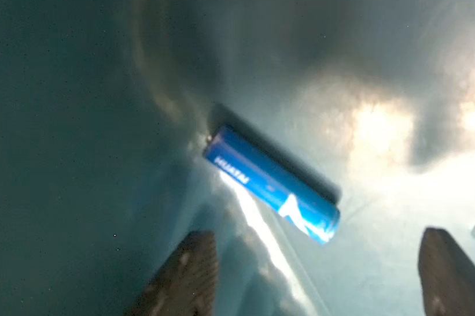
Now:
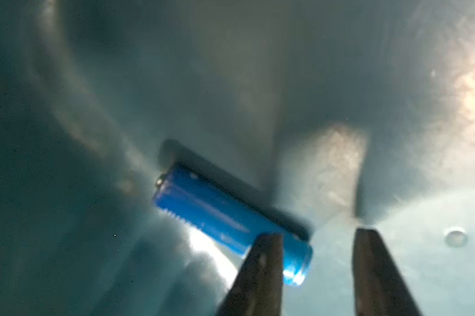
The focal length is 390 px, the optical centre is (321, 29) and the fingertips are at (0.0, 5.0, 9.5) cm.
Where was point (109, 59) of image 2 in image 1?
[190, 41]
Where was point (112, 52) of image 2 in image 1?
[193, 36]
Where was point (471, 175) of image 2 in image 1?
out of view
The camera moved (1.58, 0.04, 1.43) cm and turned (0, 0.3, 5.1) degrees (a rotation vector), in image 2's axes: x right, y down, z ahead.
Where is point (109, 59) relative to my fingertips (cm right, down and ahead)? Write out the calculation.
Match in image 1: (190, 41)
Lens distortion: small
With the camera's turn undone = (190, 41) rotated by (0, -0.3, -5.1) degrees = (189, 53)
Parallax in x = 189 − 109 = 80 px
Pixels from centre = 189 − 321 = -132 px
Depth = (focal length × move right − pixels from centre × move ahead) ÷ parallax = (390 × 1.58 − (-132) × 1.43) ÷ 80 = (616.2 − (-188.76)) ÷ 80 = 804.96 ÷ 80 = 10.1 cm
Right of the camera = (x − centre x) × depth ÷ focal length = (109 − 321) × 10.1 ÷ 390 = -5.5 cm
Down from the camera = (y − centre y) × depth ÷ focal length = (59 − 29) × 10.1 ÷ 390 = 0.8 cm
Offset = (right, down, depth) − fingertips = (-5.5, 0.8, 10.1) − (0.0, 5.0, 9.5) = (-5.5, -4.2, 0.6) cm
If I closed now, would that point be between the fingertips? no
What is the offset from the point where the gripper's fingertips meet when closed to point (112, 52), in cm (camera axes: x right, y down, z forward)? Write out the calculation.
Match in image 1: (193, 36)
Lens distortion: small
With the camera's turn undone = (193, 36) rotated by (0, -0.3, -5.1) degrees = (192, 47)
Parallax in x = 192 − 112 = 80 px
Pixels from centre = 192 − 321 = -129 px
Depth = (focal length × move right − pixels from centre × move ahead) ÷ parallax = (390 × 1.58 − (-129) × 1.43) ÷ 80 = (616.2 − (-184.47)) ÷ 80 = 800.67 ÷ 80 = 10.0 cm
Right of the camera = (x − centre x) × depth ÷ focal length = (112 − 321) × 10.0 ÷ 390 = -5.4 cm
Down from the camera = (y − centre y) × depth ÷ focal length = (52 − 29) × 10.0 ÷ 390 = 0.6 cm
Offset = (right, down, depth) − fingertips = (-5.4, 0.6, 10.0) − (0.0, 5.0, 9.5) = (-5.4, -4.4, 0.5) cm
If I closed now, would that point be between the fingertips? no
